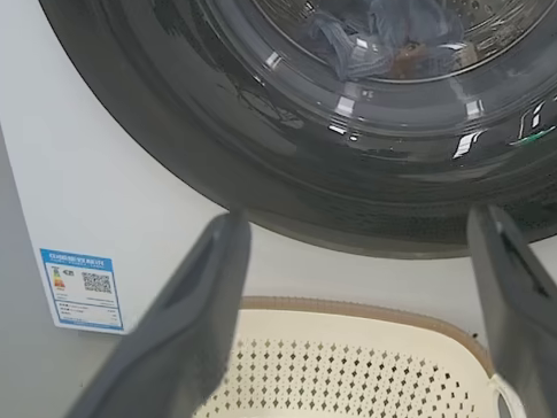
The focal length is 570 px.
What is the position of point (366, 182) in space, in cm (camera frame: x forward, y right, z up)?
(41.6, 6.6, 2.0)

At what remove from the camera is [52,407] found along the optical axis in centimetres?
58.7

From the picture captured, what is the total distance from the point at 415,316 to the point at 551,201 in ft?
0.574

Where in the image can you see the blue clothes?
[383,33]

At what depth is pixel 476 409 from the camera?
0.483 metres

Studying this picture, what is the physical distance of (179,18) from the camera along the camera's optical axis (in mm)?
381

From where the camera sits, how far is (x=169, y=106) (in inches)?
15.60

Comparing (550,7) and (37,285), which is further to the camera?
(37,285)

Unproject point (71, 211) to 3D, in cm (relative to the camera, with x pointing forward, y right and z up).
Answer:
(51.9, -17.6, 0.0)

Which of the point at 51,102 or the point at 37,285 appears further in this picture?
the point at 37,285

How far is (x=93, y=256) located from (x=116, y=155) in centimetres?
12.5

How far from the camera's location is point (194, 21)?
386 millimetres

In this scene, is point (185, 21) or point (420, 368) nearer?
point (185, 21)

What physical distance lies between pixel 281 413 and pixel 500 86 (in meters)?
0.381

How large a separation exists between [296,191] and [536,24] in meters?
0.214

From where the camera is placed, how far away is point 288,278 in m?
0.539

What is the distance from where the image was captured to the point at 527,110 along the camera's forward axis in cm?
37.5

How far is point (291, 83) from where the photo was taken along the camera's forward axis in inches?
16.40
